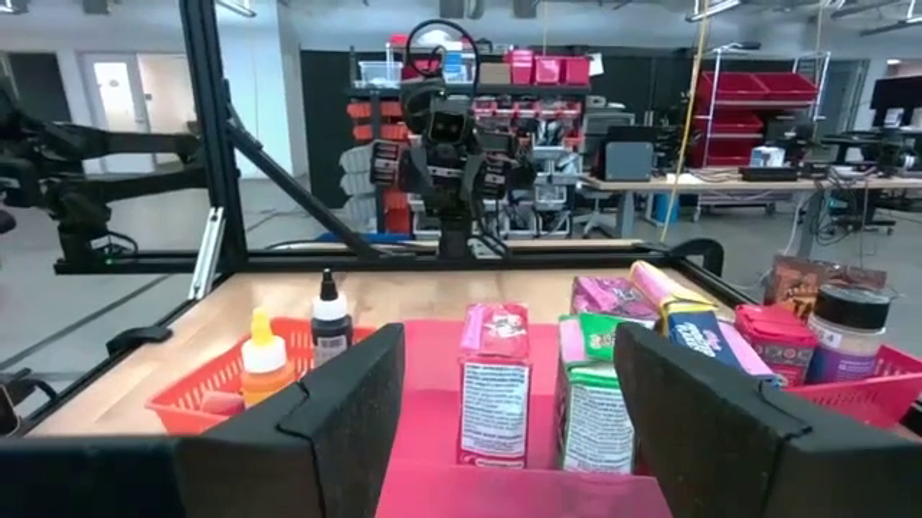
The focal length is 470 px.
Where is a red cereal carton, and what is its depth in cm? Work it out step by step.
Position in the image: (494, 338)
Edges: (462, 384), (530, 386)
Span in pixels = √((530 − 462)² + (386 − 384)²) = 68 px
Actual span ≈ 3.6 cm
Depth = focal length × actual span ÷ span in pixels = 470 × 3.6 ÷ 68 = 24.9 cm
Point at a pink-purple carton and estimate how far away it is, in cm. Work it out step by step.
Position in the image: (602, 295)
Edges: (572, 292), (649, 301)
Span in pixels = √((649 − 572)² + (301 − 292)²) = 78 px
Actual span ≈ 5.7 cm
Depth = focal length × actual span ÷ span in pixels = 470 × 5.7 ÷ 78 = 34.3 cm
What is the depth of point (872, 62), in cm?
464.0
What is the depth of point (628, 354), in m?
0.098
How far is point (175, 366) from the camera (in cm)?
46.6
